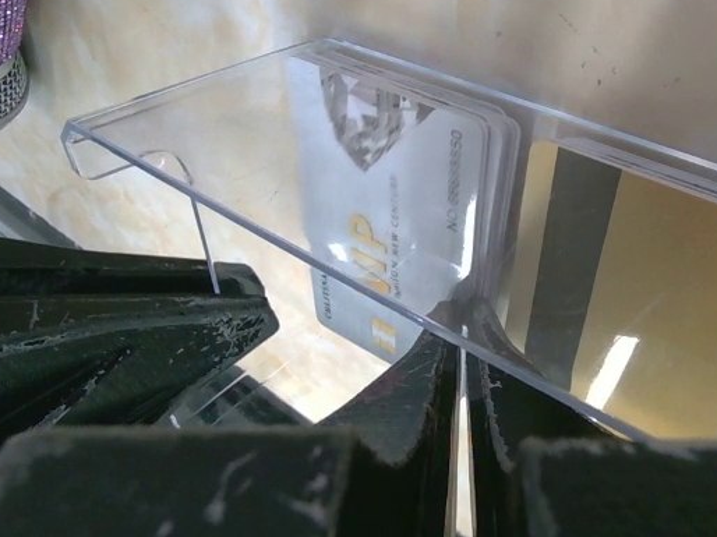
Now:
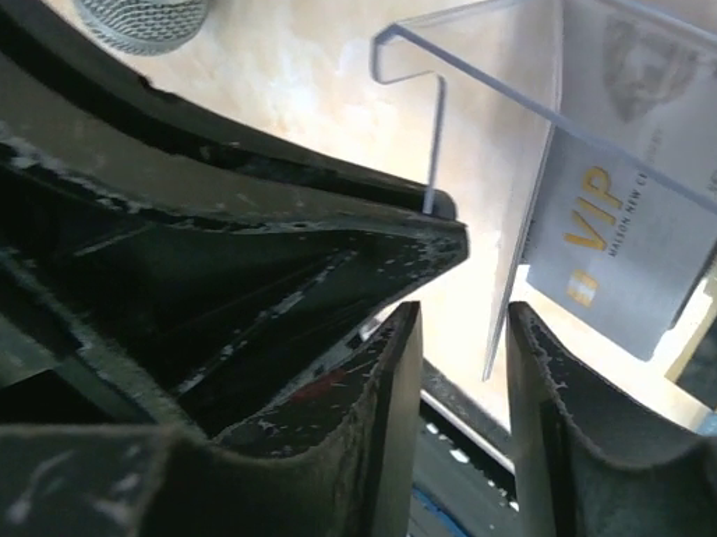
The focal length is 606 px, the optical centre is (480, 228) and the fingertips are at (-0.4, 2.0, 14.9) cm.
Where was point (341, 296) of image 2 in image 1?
[129, 395]
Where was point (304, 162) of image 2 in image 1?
[56, 265]
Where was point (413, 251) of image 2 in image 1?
[206, 336]
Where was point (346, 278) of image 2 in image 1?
[128, 377]
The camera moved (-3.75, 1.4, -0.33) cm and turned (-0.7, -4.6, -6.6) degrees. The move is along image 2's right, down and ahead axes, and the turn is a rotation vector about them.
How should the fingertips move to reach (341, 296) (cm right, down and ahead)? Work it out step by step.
Same point in image 1: (129, 395)
Lens distortion: small
With the camera's turn undone = (129, 395) rotated by (0.7, 4.6, 6.6) degrees = (177, 343)
Parallax in x = 177 - 341 = -164 px
Pixels from centre = 177 - 480 = -303 px
Depth = (focal length * move right - pixels from centre * move ahead) / parallax = (606 * (-3.75) - (-303) * (-0.33)) / (-164) = (-2272.5 - 99.99) / (-164) = -2372.49 / (-164) = 14.5 cm
Right of the camera = (x - centre x) * depth / focal length = (341 - 480) * 14.5 / 606 = -3.3 cm
Down from the camera = (y - centre y) * depth / focal length = (296 - 228) * 14.5 / 606 = 1.6 cm
Offset = (right, down, depth) - fingertips = (-3.3, 1.6, 14.5) - (-0.4, 2.0, 14.9) = (-2.9, -0.4, -0.4) cm
Between the fingers? maybe
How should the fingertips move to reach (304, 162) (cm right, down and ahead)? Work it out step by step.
Same point in image 1: (56, 265)
Lens distortion: small
With the camera's turn undone = (56, 265) rotated by (0.7, 4.6, 6.6) degrees = (124, 212)
Parallax in x = 124 - 304 = -180 px
Pixels from centre = 124 - 480 = -356 px
Depth = (focal length * move right - pixels from centre * move ahead) / parallax = (606 * (-3.75) - (-356) * (-0.33)) / (-180) = (-2272.5 - 117.48) / (-180) = -2389.98 / (-180) = 13.3 cm
Right of the camera = (x - centre x) * depth / focal length = (304 - 480) * 13.3 / 606 = -3.9 cm
Down from the camera = (y - centre y) * depth / focal length = (162 - 228) * 13.3 / 606 = -1.4 cm
Offset = (right, down, depth) - fingertips = (-3.9, -1.4, 13.3) - (-0.4, 2.0, 14.9) = (-3.5, -3.4, -1.6) cm
Between the fingers? no
